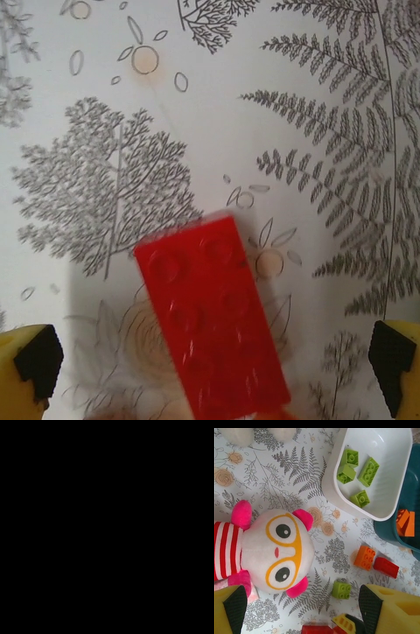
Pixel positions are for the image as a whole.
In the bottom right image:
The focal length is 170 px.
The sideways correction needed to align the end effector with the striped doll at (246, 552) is 0.07 m left.
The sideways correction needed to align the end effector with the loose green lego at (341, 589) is 0.08 m right.
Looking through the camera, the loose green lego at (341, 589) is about 0.34 m away.
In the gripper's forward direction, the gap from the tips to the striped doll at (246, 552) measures 0.11 m.
